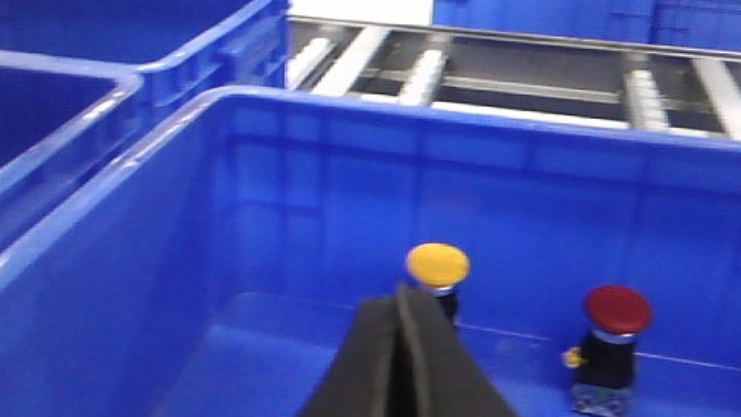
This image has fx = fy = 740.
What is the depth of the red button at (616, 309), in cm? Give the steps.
Actual size ≈ 3.6 cm
Edge pixels: (585, 309), (650, 309)
Size in pixels = 650 - 585 = 65 px
Distance = focal length * actual size / size in pixels = 740 * 3.6 / 65 = 41.0 cm
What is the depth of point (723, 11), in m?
1.413
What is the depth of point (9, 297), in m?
0.288
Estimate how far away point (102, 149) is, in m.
0.438
